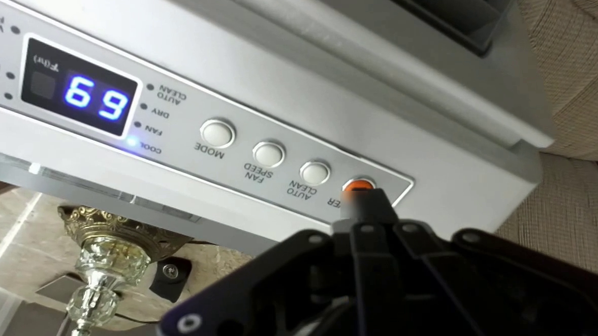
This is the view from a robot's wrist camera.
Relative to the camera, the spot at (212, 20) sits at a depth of 14 cm.
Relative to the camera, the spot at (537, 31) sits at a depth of 51 cm.
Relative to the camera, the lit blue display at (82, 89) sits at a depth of 15 cm.
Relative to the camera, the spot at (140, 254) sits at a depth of 63 cm.
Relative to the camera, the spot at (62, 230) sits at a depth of 72 cm.
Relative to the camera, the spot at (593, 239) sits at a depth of 66 cm.
